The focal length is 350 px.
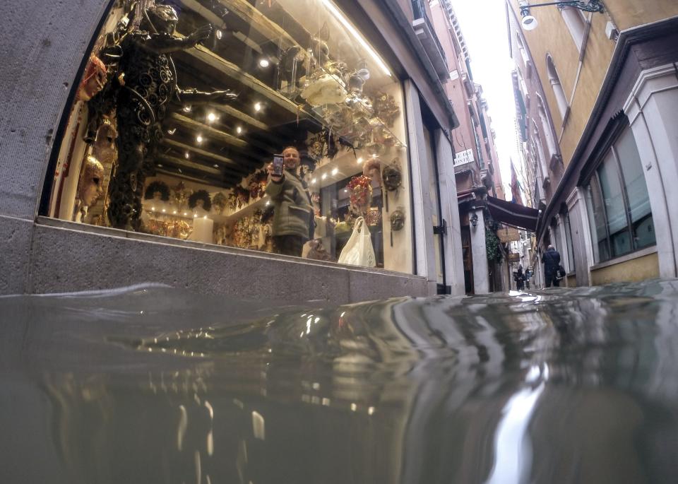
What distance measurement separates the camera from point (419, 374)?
74 centimetres

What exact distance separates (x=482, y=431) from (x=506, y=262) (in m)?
24.9

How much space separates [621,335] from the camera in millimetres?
834

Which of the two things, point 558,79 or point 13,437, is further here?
point 558,79

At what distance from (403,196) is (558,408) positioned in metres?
4.63

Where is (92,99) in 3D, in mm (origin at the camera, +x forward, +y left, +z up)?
(2199, 1565, 904)

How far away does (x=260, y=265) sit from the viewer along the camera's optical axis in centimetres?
247

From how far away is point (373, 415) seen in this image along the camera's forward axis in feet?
1.86

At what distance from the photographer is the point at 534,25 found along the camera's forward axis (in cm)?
809

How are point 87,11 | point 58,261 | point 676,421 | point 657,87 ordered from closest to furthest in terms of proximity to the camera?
point 676,421 < point 58,261 < point 87,11 < point 657,87

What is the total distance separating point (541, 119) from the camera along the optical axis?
1421cm

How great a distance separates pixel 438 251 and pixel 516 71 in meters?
17.1

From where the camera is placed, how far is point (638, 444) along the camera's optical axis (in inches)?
17.4

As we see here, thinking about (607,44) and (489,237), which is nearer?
(607,44)

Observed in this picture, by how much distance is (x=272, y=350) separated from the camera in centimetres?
101

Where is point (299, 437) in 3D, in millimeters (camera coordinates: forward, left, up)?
(518, 60, -292)

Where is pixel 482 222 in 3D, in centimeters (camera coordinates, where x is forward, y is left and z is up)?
(1173, -486, 67)

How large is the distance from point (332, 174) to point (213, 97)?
1.64 metres

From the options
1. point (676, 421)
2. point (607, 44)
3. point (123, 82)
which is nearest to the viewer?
point (676, 421)

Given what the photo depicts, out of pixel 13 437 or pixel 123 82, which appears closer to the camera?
pixel 13 437

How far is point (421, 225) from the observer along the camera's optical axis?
4988 mm

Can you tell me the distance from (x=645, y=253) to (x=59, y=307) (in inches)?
322

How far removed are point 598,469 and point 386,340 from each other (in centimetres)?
65
